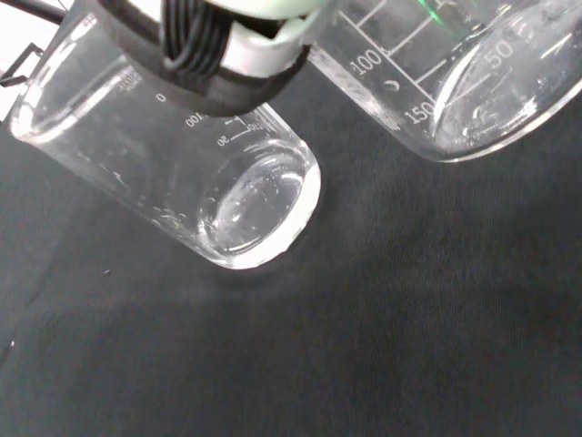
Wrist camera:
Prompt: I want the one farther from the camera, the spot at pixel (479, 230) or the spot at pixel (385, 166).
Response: spot at pixel (385, 166)

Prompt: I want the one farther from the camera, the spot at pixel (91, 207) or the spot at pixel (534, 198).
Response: spot at pixel (91, 207)

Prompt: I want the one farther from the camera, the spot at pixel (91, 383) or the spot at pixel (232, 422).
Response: spot at pixel (91, 383)

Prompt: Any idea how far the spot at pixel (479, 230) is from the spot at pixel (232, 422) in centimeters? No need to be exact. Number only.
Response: 10

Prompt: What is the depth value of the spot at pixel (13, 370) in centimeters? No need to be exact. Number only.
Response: 29

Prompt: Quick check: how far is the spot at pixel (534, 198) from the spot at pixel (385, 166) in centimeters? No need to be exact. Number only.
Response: 6

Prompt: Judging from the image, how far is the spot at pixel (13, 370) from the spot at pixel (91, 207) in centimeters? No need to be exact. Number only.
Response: 10

